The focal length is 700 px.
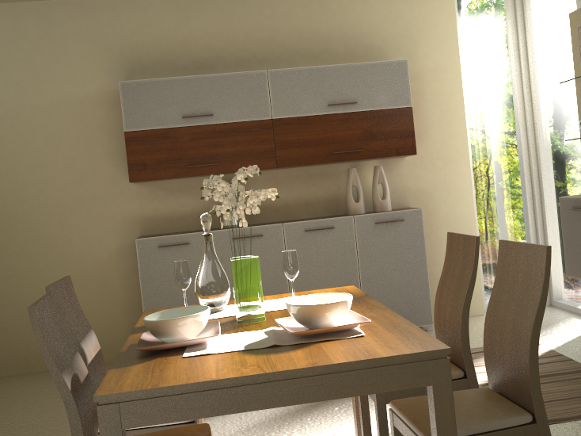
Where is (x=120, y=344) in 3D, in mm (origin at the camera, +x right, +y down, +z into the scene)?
(-1397, 1038, 5849)

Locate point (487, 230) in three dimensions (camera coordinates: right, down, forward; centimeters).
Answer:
(177, 11, 628)

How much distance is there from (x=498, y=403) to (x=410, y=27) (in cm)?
429

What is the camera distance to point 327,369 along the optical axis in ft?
6.48

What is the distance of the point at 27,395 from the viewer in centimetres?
511

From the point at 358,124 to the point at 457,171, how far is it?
1079 mm

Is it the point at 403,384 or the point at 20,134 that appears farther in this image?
the point at 20,134

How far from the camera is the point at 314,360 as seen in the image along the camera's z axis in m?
2.04

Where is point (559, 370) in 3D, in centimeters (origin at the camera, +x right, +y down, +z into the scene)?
(166, 94, 432)

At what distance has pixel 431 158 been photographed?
609 cm

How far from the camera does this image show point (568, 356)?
4.63 metres

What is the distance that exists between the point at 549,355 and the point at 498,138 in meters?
2.29

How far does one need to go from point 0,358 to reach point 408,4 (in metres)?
4.50

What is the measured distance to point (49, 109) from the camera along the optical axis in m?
5.73

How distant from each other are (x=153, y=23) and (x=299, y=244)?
2188 mm

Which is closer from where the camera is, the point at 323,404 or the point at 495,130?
the point at 323,404

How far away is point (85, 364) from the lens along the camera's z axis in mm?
2715

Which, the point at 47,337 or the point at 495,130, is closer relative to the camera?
the point at 47,337

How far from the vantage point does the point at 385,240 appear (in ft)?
18.7

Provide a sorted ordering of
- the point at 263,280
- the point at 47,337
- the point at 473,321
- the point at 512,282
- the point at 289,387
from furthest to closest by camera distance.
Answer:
the point at 473,321 → the point at 263,280 → the point at 512,282 → the point at 47,337 → the point at 289,387

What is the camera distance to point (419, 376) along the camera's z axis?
6.60 ft

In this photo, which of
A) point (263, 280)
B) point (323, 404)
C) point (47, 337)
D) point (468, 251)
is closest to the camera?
point (47, 337)

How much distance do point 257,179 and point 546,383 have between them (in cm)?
285
